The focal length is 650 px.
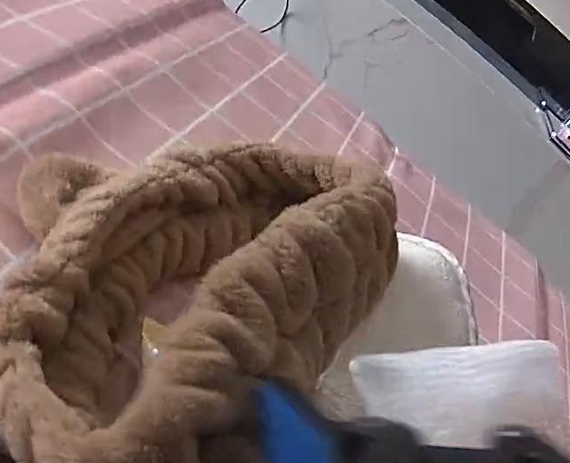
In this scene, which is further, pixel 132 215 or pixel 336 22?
pixel 336 22

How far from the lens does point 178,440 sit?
0.387ft

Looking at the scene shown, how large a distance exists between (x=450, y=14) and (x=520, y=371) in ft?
5.07

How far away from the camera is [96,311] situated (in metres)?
0.20

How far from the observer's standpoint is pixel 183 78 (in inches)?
15.39

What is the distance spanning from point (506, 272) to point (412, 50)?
1.00 m

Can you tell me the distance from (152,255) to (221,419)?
121 mm

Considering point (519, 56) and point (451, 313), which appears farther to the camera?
point (519, 56)

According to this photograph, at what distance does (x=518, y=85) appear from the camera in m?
1.54

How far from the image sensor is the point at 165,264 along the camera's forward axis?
24.5 cm

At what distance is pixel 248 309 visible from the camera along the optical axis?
14.7 centimetres

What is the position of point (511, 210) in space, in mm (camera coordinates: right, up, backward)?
(523, 48, -1456)

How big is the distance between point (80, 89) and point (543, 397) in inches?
10.04

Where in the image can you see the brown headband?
(183,274)

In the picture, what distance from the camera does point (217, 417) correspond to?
4.82 inches

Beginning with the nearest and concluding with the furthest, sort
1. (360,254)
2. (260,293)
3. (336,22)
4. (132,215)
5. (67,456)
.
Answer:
(67,456) < (260,293) < (360,254) < (132,215) < (336,22)

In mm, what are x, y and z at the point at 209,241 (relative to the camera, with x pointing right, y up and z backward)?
(-30, -4, -268)

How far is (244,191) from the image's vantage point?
0.926 feet
